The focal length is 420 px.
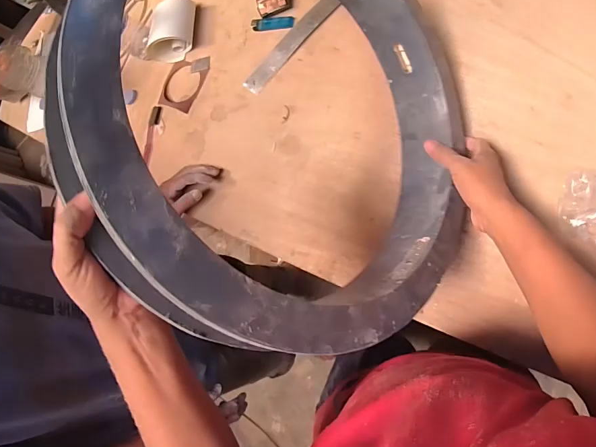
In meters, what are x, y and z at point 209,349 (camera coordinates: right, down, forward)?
(-0.184, 0.247, 0.796)

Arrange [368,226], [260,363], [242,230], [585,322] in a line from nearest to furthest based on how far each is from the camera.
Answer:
[585,322] < [368,226] < [242,230] < [260,363]

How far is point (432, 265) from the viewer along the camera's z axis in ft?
1.424

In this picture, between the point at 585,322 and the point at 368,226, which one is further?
the point at 368,226

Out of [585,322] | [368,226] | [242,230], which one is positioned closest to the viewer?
[585,322]

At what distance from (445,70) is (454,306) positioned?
343 mm

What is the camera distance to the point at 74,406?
0.474m

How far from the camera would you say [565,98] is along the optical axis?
0.511 m

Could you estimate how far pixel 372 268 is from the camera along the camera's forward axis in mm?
471

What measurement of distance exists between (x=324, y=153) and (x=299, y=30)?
23.8cm

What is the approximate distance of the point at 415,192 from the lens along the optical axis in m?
0.522

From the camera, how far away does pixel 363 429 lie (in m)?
0.312

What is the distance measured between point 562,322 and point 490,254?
20.5 centimetres

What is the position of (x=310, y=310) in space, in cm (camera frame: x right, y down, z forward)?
(0.9, 6.6, 31.3)

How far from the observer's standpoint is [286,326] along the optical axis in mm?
295

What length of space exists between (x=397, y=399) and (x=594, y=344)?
7.79 inches

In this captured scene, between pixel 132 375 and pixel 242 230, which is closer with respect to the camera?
pixel 132 375

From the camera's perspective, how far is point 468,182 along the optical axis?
448mm

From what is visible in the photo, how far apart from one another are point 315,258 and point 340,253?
40 millimetres

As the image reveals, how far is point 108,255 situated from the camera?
282mm

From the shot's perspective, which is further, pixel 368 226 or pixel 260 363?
pixel 260 363

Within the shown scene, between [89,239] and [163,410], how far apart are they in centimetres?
16.3

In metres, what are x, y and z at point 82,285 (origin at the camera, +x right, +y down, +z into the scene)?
(-0.159, 0.040, 0.272)
